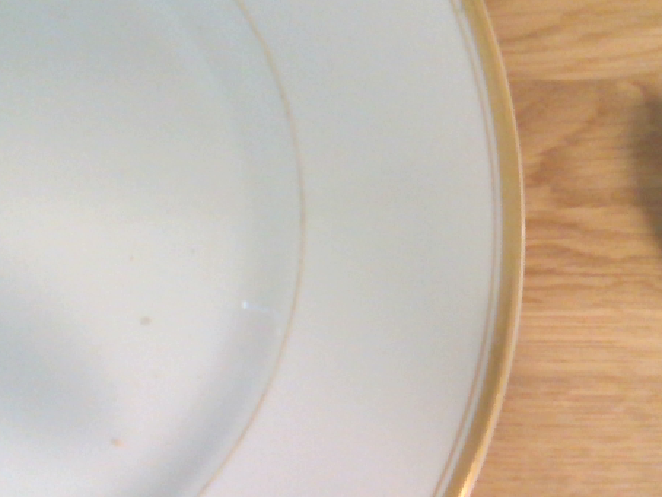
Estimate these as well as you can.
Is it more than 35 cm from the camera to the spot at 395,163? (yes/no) no
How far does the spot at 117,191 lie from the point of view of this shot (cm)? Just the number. 18.9
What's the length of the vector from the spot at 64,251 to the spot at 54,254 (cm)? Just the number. 0.2
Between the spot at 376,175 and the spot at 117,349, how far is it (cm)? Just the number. 6.7
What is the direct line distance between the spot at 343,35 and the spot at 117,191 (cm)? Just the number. 5.9
